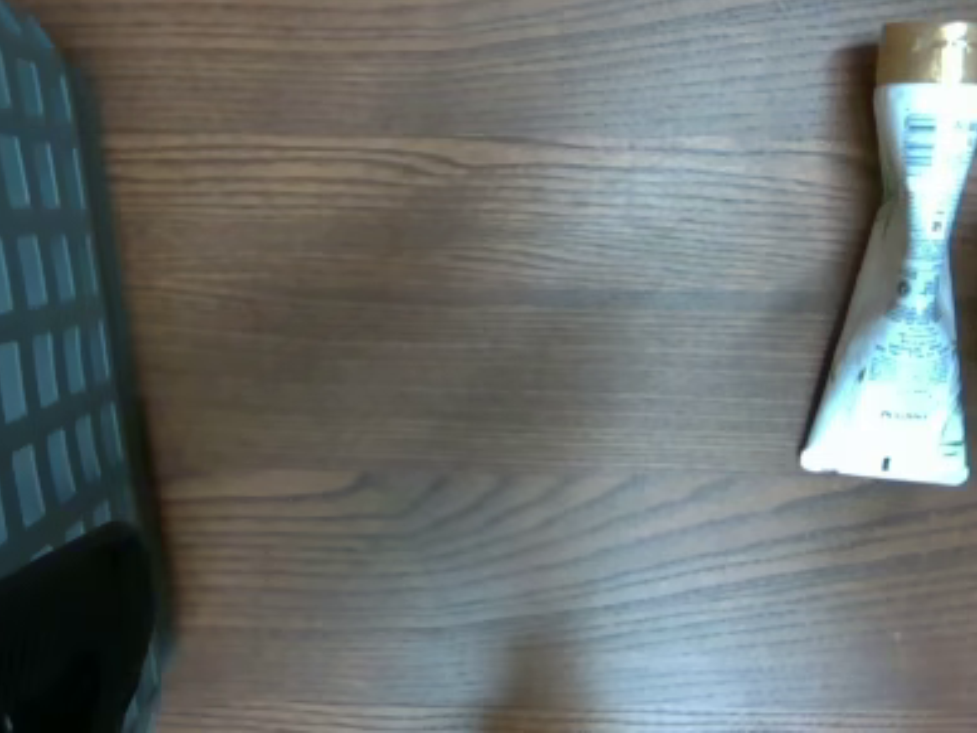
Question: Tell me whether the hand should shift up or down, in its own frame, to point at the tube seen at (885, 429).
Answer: Down.

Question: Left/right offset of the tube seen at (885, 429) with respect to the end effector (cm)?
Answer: 14.7 cm right.

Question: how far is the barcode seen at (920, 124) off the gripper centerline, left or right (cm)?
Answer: 14.6 cm right.

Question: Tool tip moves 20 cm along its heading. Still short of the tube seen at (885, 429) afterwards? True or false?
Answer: True.

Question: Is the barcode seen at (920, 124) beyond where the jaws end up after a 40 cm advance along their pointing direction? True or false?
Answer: False.

